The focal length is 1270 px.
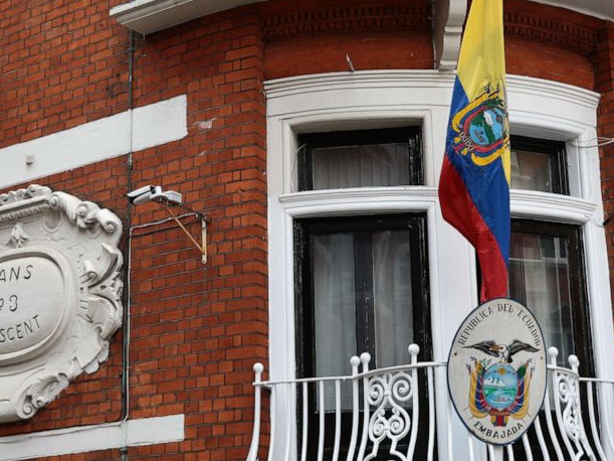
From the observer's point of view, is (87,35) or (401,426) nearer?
(401,426)

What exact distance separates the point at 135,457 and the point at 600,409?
3035 millimetres

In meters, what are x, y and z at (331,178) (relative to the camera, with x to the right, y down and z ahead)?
(0.16, -0.35, 8.67)

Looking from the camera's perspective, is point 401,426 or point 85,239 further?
point 85,239

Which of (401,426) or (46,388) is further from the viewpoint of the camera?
(46,388)

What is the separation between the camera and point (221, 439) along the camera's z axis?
26.0 feet

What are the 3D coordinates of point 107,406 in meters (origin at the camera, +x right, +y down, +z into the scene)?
(-1.33, 1.16, 8.52)

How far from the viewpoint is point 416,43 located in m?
8.50

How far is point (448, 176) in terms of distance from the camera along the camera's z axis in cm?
741

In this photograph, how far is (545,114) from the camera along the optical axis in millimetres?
8617

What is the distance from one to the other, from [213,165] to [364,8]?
1459 mm

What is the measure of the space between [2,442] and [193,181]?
7.55 ft

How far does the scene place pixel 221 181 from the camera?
8387 mm

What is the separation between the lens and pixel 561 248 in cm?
864

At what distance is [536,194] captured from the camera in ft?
27.6

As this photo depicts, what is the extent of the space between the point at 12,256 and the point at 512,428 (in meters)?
4.20

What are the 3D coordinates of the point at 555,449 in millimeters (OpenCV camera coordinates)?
(1482, 1305, 7572)

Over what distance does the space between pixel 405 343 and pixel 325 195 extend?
3.60ft

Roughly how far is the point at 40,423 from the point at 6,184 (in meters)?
1.84

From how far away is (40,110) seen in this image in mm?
9524

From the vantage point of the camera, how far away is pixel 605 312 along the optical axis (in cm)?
845
